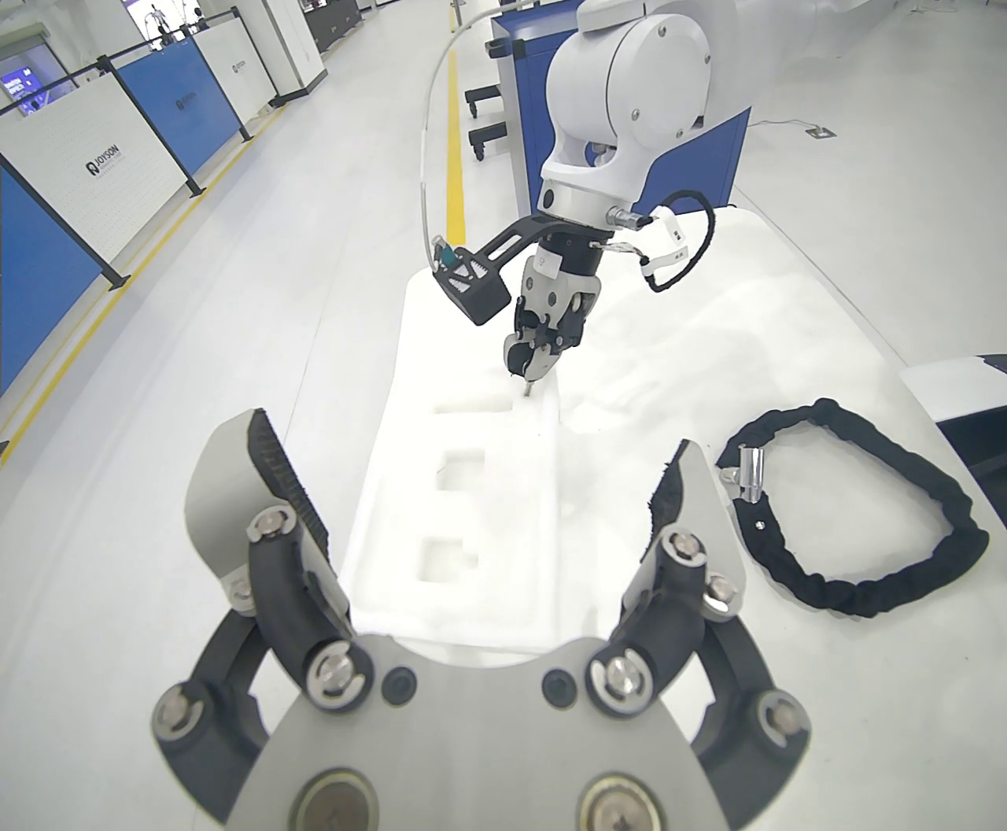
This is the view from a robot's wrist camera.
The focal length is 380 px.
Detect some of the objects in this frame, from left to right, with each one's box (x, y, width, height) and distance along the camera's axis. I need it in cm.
- blue partition panel: [120, 39, 121, 135]; 326.9 cm
- white partition panel: [195, 19, 82, 105]; 394.3 cm
- white foam tray: [340, 272, 219, 380]; 36.0 cm
- blue tool cabinet: [490, 0, 258, 216]; 82.1 cm
- blue partition panel: [633, 110, 117, 104]; 104.7 cm

